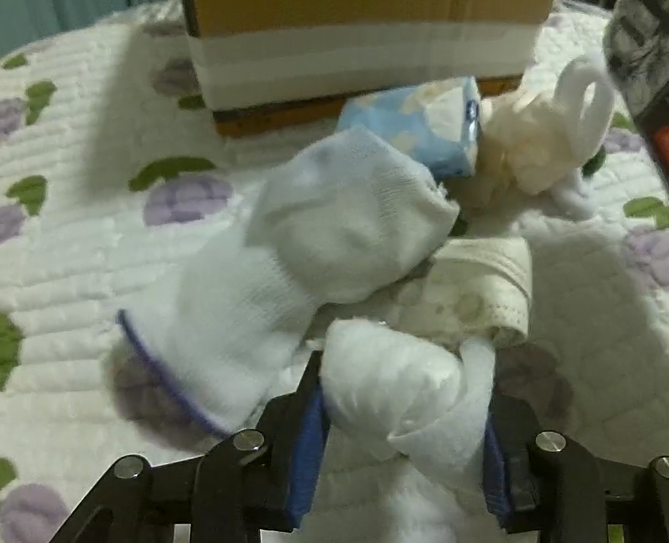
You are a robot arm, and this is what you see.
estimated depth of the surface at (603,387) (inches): 4.9
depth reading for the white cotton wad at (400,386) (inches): 3.5
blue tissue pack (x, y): (427,128)
